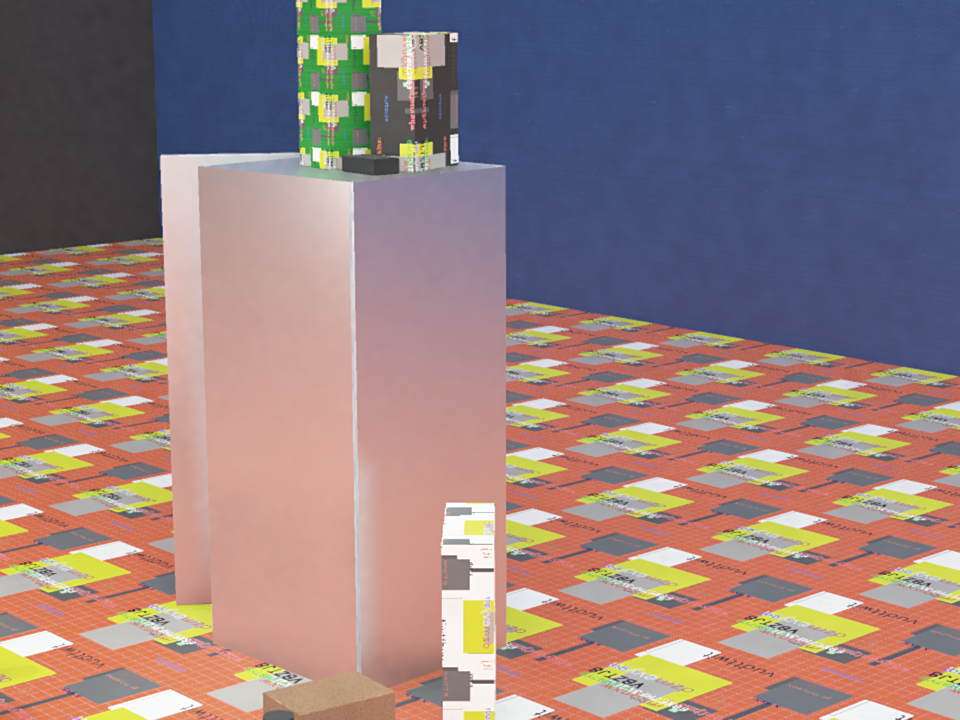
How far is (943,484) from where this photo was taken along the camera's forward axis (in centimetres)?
317.9

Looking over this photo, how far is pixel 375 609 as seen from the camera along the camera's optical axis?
2.256 metres

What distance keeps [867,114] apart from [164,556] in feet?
6.451

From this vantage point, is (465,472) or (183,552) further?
(183,552)

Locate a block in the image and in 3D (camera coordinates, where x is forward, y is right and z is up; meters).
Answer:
(370, 164), at (2.215, -0.123, 0.219)

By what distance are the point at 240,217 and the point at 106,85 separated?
3.829m

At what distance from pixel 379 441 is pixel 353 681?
28.7 cm

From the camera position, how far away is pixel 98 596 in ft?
8.621

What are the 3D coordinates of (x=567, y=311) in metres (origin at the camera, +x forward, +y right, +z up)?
(4.802, 0.213, 0.118)

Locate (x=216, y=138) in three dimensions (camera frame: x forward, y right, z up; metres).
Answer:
(5.866, -0.783, 0.658)

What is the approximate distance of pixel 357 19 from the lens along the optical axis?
89.12 inches

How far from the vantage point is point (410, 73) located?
2.229 meters

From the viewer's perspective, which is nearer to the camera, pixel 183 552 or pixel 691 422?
pixel 183 552

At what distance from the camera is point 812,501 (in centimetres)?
308.1

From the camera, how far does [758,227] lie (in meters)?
4.358

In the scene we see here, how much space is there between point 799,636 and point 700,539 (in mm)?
435

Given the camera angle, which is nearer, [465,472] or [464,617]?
[464,617]

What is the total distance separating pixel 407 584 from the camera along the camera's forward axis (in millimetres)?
2288
